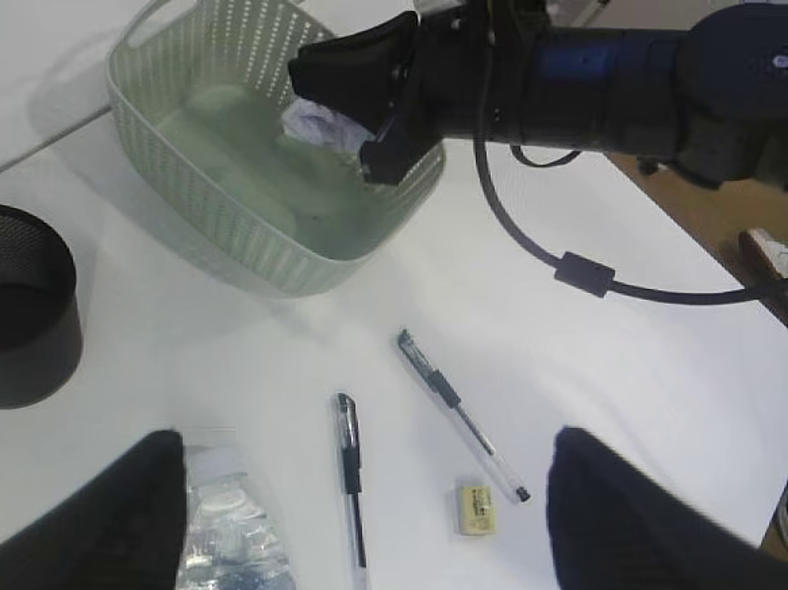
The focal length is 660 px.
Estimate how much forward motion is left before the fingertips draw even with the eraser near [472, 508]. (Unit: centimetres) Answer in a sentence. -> The eraser near [472, 508] is 27.6 cm ahead.
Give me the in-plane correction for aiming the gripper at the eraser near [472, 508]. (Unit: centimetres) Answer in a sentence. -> Move 7.5 cm to the right and 22.4 cm down.
